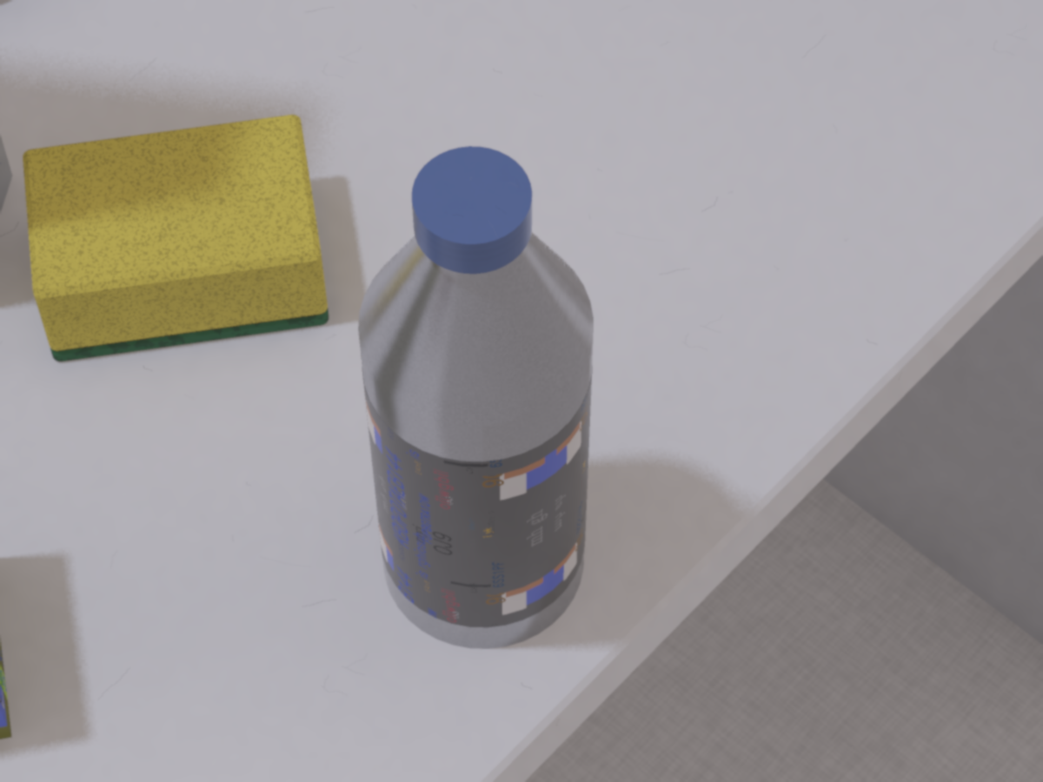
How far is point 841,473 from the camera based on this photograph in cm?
162.5

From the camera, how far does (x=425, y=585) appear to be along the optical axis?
0.742 m

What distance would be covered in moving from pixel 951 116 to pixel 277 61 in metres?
0.238

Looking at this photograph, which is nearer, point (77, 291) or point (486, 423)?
point (486, 423)

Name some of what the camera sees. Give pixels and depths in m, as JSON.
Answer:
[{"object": "bottle", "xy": [478, 408], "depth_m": 0.651}]

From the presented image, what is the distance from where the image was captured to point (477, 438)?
2.165 ft

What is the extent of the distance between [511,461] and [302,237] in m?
0.159

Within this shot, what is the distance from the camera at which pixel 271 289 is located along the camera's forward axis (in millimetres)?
807

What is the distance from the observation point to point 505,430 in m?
0.658

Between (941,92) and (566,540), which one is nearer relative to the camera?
(566,540)

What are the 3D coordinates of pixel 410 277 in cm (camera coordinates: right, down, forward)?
(-2.8, -2.9, 64.2)

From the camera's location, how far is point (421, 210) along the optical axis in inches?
24.32

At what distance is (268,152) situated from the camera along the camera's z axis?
0.817 m

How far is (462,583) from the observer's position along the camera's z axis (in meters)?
0.732

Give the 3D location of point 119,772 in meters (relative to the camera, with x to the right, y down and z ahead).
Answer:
(-0.120, 0.114, 0.747)

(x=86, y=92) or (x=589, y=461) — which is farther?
(x=86, y=92)

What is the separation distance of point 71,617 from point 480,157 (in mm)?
235
